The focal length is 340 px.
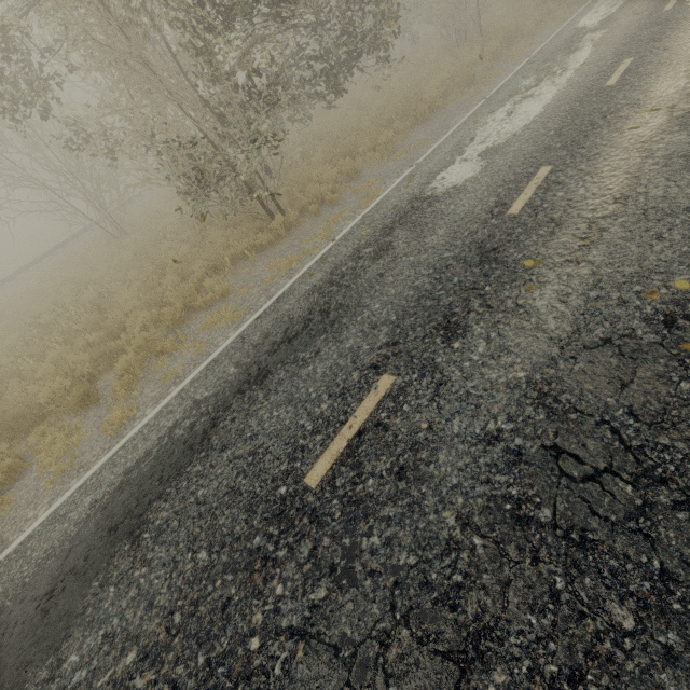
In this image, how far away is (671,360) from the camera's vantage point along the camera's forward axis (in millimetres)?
2979

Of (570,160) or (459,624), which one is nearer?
(459,624)

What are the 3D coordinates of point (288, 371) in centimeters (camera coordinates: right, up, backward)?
(-81, -38, -494)

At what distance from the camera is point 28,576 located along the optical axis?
4238 millimetres

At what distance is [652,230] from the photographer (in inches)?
160

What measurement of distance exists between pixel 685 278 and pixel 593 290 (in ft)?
2.52

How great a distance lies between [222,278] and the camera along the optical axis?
30.1 feet

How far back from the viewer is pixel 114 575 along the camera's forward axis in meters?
3.68

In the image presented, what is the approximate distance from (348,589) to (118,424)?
536cm

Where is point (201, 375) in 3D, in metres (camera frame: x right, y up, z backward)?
(-2.49, -0.53, -5.98)

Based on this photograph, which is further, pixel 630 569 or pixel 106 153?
pixel 106 153

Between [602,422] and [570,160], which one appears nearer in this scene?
[602,422]

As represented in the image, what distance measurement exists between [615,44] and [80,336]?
1628 centimetres

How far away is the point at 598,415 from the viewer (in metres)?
2.89

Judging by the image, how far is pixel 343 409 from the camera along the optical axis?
13.1 ft

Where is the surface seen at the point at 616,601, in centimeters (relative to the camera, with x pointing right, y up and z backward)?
(167, -158, -212)

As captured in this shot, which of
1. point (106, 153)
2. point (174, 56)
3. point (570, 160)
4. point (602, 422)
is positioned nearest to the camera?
point (602, 422)

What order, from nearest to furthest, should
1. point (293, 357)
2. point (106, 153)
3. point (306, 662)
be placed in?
point (306, 662) → point (293, 357) → point (106, 153)

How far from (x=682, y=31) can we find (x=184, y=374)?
43.3 ft

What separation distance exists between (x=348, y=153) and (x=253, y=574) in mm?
13111

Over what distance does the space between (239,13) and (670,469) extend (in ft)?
33.0

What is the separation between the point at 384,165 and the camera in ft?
34.7
